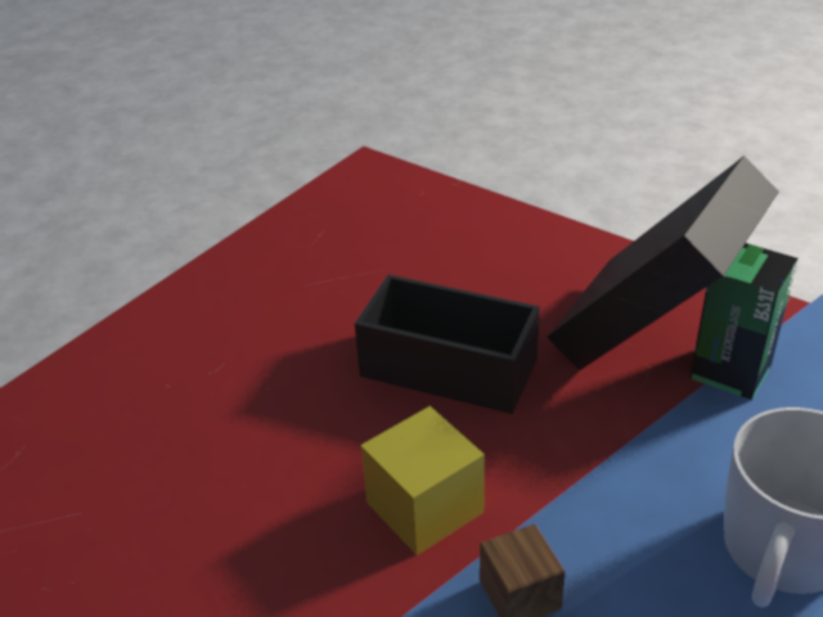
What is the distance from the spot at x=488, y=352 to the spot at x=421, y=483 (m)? 0.131m
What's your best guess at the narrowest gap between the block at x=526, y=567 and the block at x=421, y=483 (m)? 0.041m
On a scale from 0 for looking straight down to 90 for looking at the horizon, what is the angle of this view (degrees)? 51°
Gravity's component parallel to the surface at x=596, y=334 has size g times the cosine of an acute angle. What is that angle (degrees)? 0°
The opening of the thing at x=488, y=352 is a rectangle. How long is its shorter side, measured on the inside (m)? 0.056m
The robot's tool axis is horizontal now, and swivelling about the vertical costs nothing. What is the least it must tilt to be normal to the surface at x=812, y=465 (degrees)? 5°
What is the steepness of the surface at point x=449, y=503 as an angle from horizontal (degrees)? 90°
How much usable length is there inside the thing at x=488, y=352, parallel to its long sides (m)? 0.116m
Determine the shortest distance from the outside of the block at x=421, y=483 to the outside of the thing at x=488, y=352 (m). 0.065m
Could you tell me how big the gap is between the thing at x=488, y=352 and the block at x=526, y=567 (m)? 0.132m
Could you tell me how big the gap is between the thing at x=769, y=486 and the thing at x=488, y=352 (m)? 0.161m
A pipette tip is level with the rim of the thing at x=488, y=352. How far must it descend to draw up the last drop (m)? 0.050m
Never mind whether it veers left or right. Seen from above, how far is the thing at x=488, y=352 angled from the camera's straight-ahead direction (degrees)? 66°
